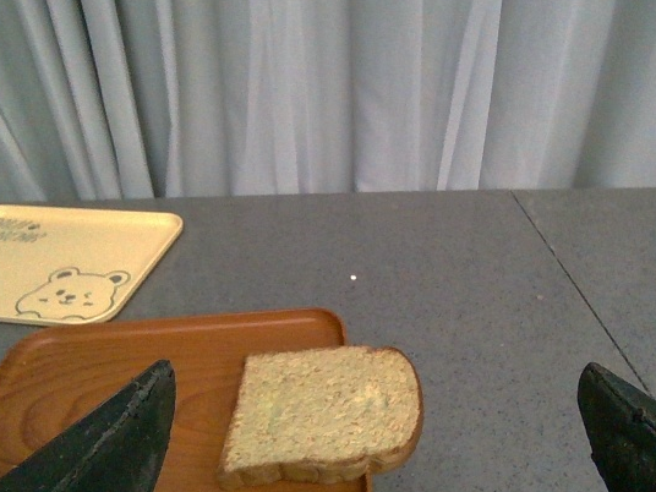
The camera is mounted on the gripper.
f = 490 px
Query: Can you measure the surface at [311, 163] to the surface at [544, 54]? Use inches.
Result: 13.0 inches
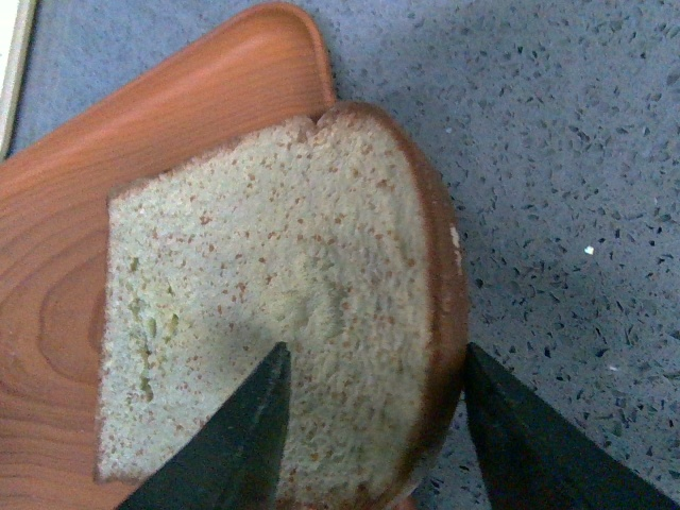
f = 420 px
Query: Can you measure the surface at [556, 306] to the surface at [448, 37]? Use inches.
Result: 3.7 inches
